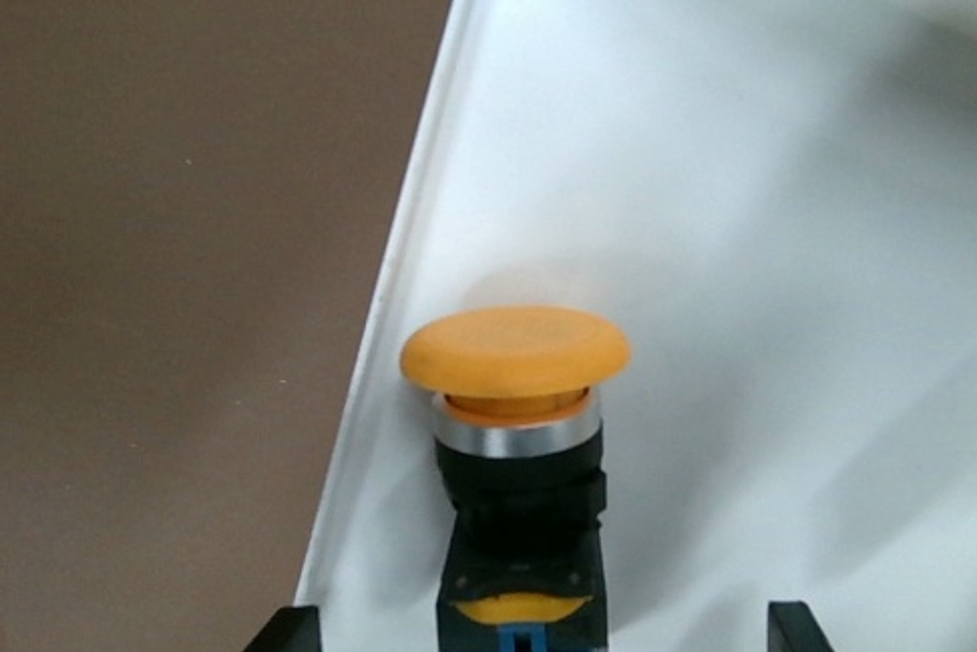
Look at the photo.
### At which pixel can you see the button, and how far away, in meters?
(515, 516), 0.130 metres

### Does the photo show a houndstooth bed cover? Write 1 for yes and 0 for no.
0

